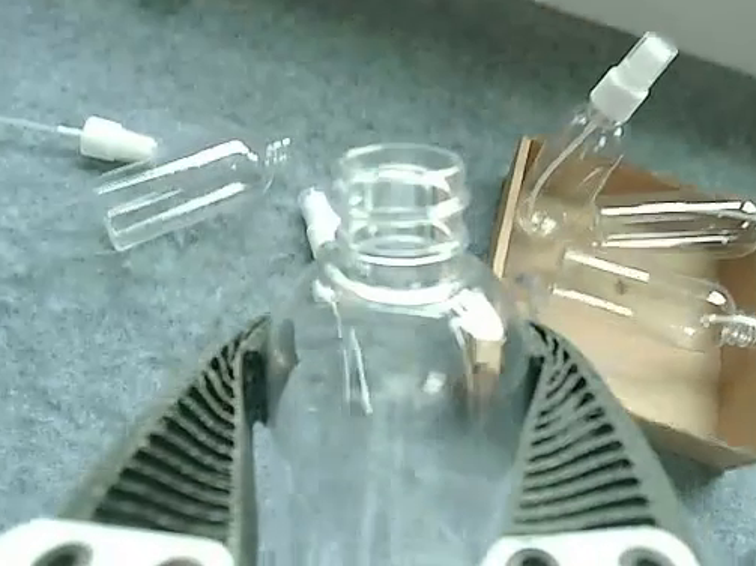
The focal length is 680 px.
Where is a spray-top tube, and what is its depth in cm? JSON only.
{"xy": [619, 92], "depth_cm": 32.4}
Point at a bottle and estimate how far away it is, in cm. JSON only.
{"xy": [399, 364], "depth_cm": 10.9}
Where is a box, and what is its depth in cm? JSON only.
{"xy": [707, 407], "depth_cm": 35.7}
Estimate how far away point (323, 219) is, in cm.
36.1
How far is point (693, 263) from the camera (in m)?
0.403
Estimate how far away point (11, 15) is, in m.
0.417
